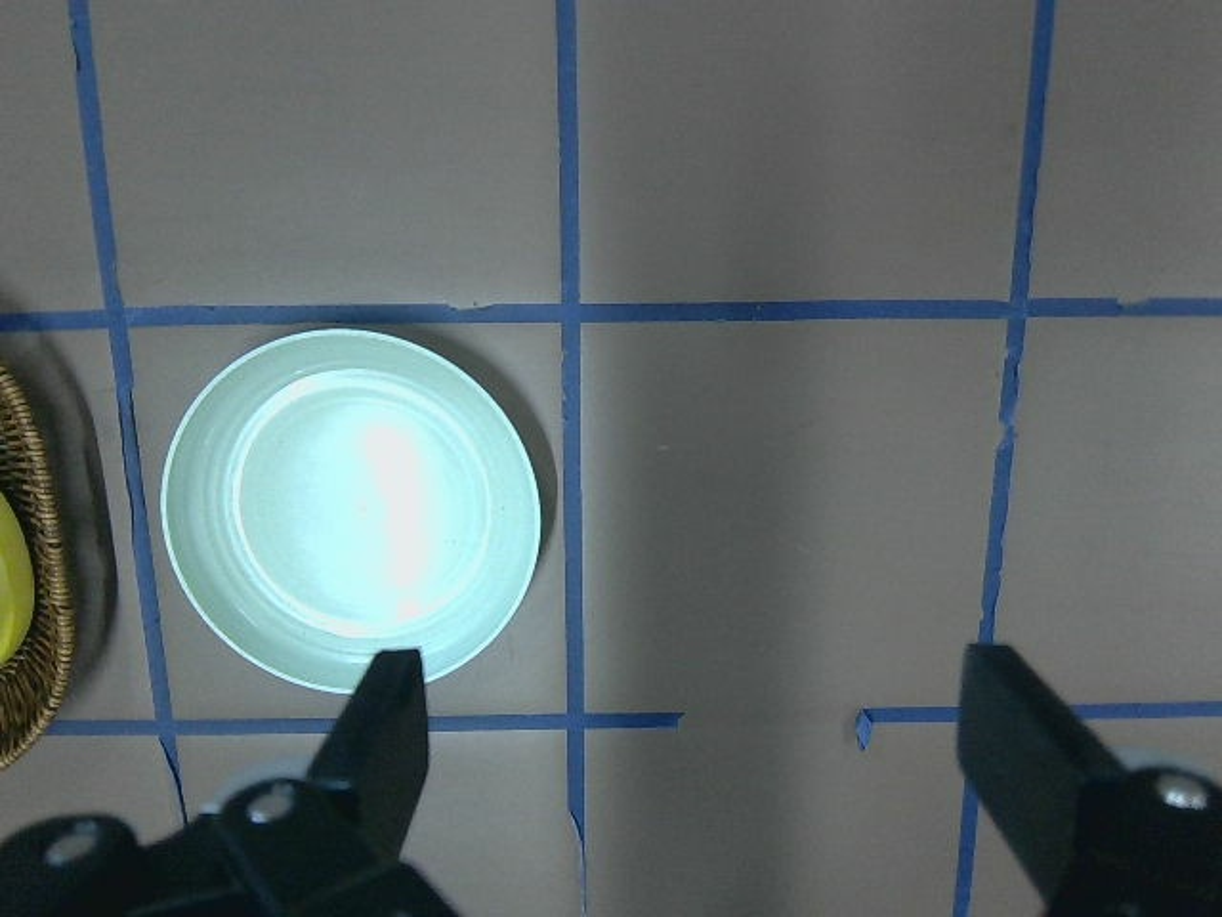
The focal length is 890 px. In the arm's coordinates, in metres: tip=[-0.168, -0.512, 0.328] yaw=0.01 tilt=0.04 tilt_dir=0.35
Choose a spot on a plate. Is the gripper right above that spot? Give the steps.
Plate: at (350, 491)
Where the gripper would land: (636, 408)
Offset right in the image: about -0.156 m
Offset up in the image: about -0.042 m
Image right, in the arm's axes = (cos(yaw), sin(yaw)) = (cos(0.01), sin(0.01)) = (1.000, 0.010)
Image up, in the arm's axes = (-sin(yaw), cos(yaw)) = (-0.010, 1.000)
Move = offset right * image right + offset up * image up = -0.156 * (1.000, 0.010) + (-0.042) * (-0.010, 1.000) = (-0.156, -0.044) m
Target = tip + move = (-0.168, -0.512) + (-0.156, -0.044) = (-0.324, -0.556) m
Length of the move = sqrt((-0.156)^2 + (-0.044)^2) = 0.162 m
Lined up (within 0.02 m)? 0.162 >= 0.02, so no
